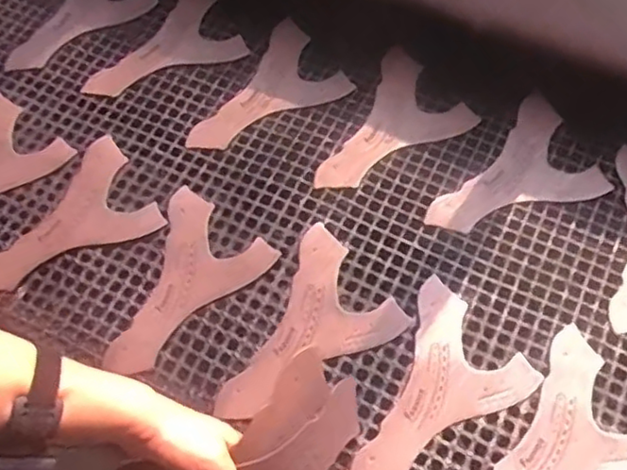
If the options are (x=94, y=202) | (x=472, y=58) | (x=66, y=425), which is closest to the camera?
(x=66, y=425)

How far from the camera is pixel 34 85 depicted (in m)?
0.883

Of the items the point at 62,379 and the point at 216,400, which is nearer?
the point at 62,379

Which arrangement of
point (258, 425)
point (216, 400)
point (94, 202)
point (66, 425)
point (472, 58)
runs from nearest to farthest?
point (66, 425), point (258, 425), point (216, 400), point (94, 202), point (472, 58)

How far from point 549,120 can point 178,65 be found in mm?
484

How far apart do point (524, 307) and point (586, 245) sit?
0.363ft

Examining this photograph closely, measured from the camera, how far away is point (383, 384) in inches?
27.07

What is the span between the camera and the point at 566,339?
706 mm

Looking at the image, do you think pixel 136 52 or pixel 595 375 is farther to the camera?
pixel 136 52

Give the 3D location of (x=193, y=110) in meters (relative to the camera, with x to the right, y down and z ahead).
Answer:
(-0.156, -0.161, 0.854)

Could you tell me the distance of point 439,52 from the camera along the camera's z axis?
2.897 feet

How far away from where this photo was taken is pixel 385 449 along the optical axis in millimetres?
652

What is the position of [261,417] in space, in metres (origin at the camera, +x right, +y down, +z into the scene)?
(-0.044, 0.155, 0.558)

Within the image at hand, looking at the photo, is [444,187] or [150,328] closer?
[150,328]

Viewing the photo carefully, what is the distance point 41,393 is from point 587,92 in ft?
2.318

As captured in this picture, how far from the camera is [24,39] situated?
91.0 centimetres

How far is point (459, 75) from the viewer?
0.866 metres

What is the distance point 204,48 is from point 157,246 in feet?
1.003

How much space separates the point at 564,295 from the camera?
2.398 ft

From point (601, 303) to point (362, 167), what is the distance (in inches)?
12.17

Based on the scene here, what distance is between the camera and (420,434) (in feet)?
2.168

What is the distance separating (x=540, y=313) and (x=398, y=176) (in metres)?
0.227

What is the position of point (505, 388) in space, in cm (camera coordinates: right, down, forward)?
(19.9, 15.9, 68.2)
